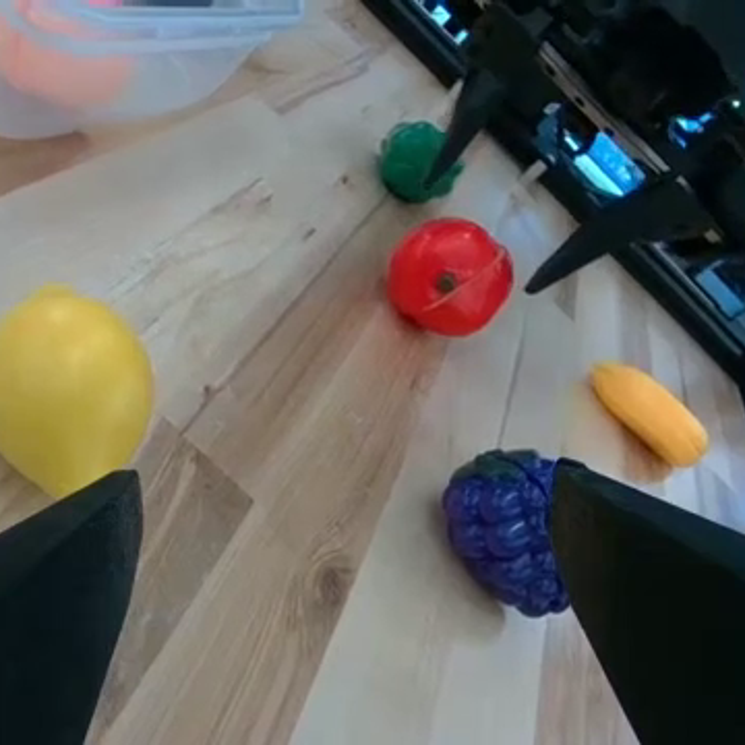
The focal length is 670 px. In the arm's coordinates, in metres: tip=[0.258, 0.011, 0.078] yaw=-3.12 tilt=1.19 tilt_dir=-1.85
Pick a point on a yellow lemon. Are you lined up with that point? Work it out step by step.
Yellow lemon: at (67, 388)
Going straight down, the gripper lands at: (99, 657)
Gap right in the picture ≈ -0.034 m
Gap up in the picture ≈ 0.043 m
Picture right, in the arm's axes = (cos(yaw), sin(yaw)) = (cos(-3.12), sin(-3.12)) = (-1.000, -0.022)
Picture up, in the arm's axes = (-sin(yaw), cos(yaw)) = (0.022, -1.000)
Move = gap right × picture right + gap up × picture up = -0.034 × (-1.000, -0.022) + 0.043 × (0.022, -1.000) = (0.035, -0.042) m
Goal = tip + move = (0.258, 0.011) + (0.035, -0.042) = (0.293, -0.031) m
Distance to move = √(0.035² + (-0.042)²) = 0.055 m
Lined up (within 0.02 m)? 0.055 ≥ 0.02, so no
